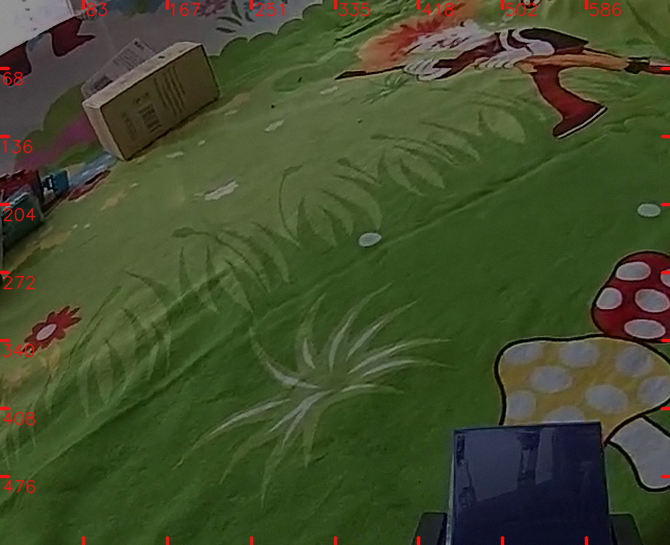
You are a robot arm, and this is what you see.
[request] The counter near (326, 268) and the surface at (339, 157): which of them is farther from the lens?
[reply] The surface at (339, 157)
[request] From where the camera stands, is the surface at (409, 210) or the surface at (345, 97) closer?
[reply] The surface at (409, 210)
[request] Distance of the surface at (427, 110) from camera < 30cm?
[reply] No
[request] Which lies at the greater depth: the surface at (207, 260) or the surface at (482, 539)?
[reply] The surface at (207, 260)
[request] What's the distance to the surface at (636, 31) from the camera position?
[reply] 38.3cm
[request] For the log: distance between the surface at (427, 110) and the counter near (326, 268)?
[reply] 14.5cm
